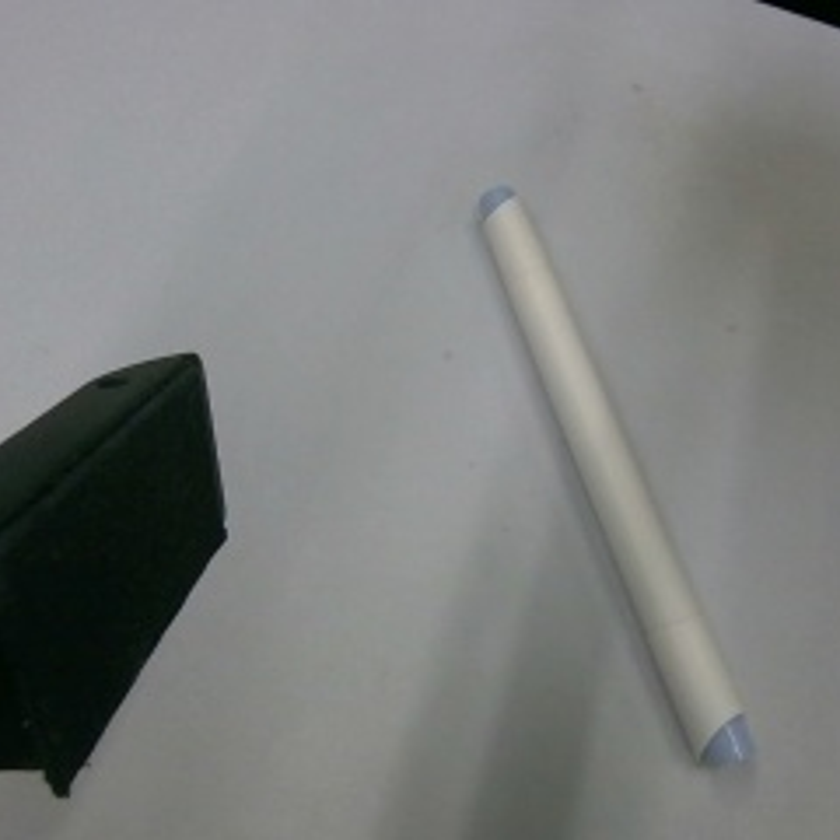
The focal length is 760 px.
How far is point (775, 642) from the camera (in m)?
0.168
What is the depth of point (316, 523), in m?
0.169
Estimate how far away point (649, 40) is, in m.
0.253
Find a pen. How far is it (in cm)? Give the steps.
Location: (610, 474)
Opposite edges: (486, 192), (731, 765)
Apparent span = √((731 − 486)² + (765 − 192)²) = 623 px
Actual span ≈ 15.2 cm
Depth = focal length × actual span / apparent span = 760 × 15.2 / 623 = 18.5 cm
